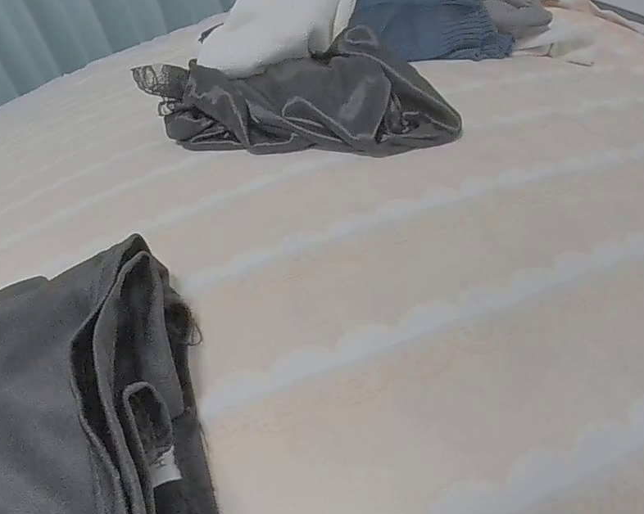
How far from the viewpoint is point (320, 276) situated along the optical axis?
0.686 feet

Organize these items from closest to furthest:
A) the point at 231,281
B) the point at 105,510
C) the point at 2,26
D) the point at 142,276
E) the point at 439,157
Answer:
the point at 105,510, the point at 142,276, the point at 231,281, the point at 439,157, the point at 2,26

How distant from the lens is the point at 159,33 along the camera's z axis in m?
1.414

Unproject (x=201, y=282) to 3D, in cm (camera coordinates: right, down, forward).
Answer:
(-5.9, 1.2, 21.2)

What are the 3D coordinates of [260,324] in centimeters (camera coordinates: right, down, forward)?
(-2.6, 2.9, 18.5)

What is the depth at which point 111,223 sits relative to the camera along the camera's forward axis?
0.276m

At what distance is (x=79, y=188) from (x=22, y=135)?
38.4cm

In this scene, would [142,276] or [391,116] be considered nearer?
[142,276]

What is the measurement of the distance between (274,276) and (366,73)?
18.3 cm

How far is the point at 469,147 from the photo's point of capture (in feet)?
1.016

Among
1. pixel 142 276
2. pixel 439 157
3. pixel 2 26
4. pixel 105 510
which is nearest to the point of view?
pixel 105 510

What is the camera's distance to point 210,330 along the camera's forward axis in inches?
7.25

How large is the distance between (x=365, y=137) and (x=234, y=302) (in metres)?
0.157

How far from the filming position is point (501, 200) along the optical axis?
256 mm

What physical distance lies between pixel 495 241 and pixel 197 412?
165mm

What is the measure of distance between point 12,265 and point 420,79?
32.9cm

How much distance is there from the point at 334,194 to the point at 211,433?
0.550 ft

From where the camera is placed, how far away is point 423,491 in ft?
0.404

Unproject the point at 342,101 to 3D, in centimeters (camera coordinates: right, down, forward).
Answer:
(1.8, -10.6, 30.9)

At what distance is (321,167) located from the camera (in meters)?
0.299

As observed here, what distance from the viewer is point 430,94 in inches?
12.83

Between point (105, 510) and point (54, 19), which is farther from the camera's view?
point (54, 19)

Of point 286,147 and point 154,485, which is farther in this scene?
point 286,147
